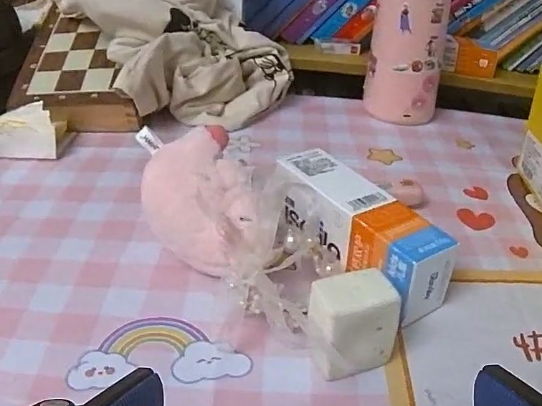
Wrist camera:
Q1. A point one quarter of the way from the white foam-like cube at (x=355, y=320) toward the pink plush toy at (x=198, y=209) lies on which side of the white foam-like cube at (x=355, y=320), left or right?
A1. Left.

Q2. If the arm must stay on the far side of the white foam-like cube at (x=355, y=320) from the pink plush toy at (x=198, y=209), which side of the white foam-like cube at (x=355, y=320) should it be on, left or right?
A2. Right.

